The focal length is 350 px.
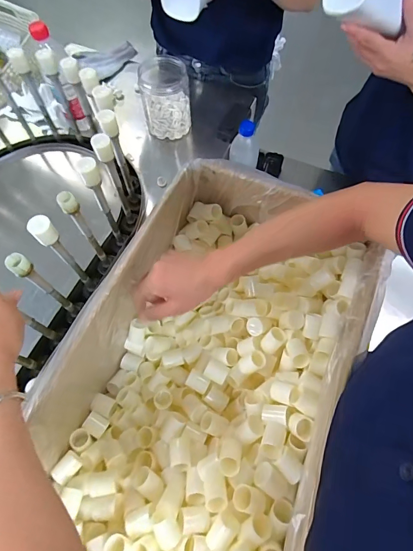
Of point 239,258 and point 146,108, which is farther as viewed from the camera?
point 146,108

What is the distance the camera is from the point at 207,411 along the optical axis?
1.710 ft

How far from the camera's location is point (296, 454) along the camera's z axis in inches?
17.68

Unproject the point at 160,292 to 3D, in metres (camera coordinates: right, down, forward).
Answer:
(-0.060, 0.021, 0.467)

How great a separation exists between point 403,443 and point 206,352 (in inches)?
14.19

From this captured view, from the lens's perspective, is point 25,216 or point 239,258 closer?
point 239,258

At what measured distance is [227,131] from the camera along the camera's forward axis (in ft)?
2.499

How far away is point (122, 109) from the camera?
83.6 cm

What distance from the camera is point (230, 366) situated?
1.770ft

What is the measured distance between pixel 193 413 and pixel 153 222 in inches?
11.14

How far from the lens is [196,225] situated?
1.965 ft

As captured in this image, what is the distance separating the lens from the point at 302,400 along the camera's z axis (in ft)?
1.519

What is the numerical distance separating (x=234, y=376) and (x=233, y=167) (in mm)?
316

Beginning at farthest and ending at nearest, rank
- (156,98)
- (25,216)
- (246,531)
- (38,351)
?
(25,216) > (156,98) > (38,351) > (246,531)

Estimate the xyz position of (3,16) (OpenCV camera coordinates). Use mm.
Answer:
(-522, -668, 871)

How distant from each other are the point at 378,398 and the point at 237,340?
31.0 centimetres

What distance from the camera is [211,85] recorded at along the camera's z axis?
0.854 meters

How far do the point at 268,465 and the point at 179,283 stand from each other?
0.247m

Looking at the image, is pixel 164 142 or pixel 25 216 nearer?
pixel 164 142

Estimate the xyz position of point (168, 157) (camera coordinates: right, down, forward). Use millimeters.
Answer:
(-84, -264, 763)

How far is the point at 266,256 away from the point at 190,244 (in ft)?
0.614

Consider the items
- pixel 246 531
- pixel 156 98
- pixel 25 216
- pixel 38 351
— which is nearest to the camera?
pixel 246 531

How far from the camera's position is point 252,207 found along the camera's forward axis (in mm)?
568
